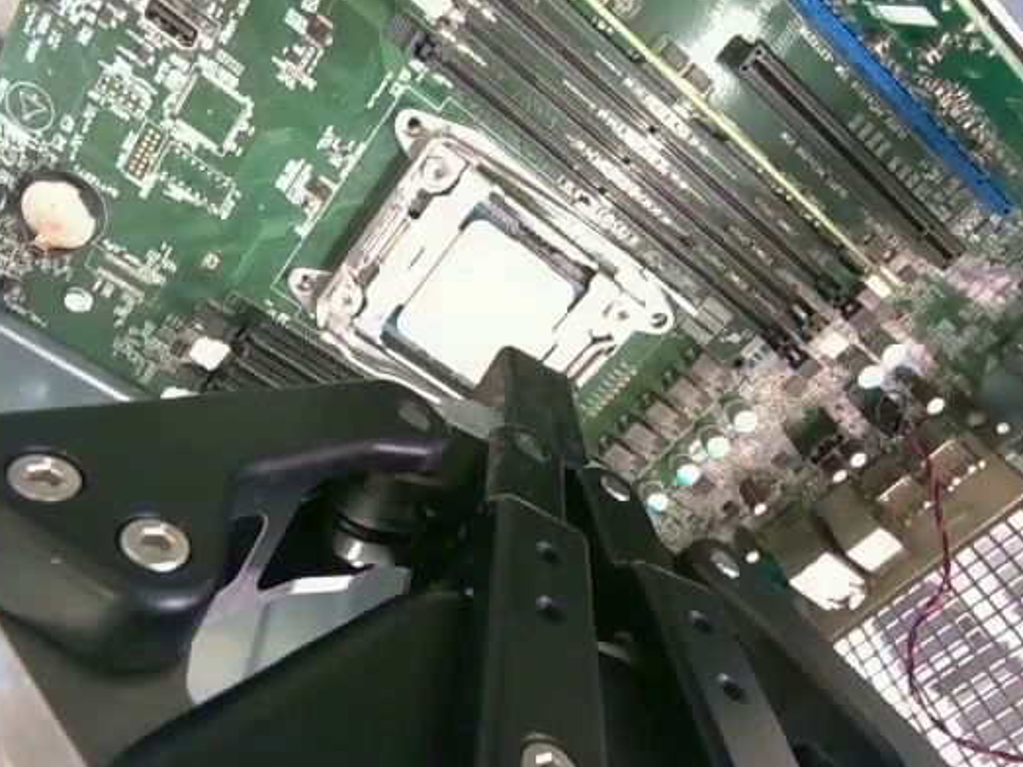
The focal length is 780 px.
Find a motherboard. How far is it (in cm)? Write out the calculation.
Pixel: (761, 202)
Edges: (19, 15), (1012, 327)
Apparent size = √((1012 - 19)² + (327 - 15)²) = 1041 px
Real size ≈ 30.8 cm
Distance from the camera = focal length × real size / apparent size = 780 × 30.8 / 1041 = 23.1 cm
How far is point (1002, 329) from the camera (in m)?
0.250
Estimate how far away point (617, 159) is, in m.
0.218
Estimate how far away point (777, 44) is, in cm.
20.6
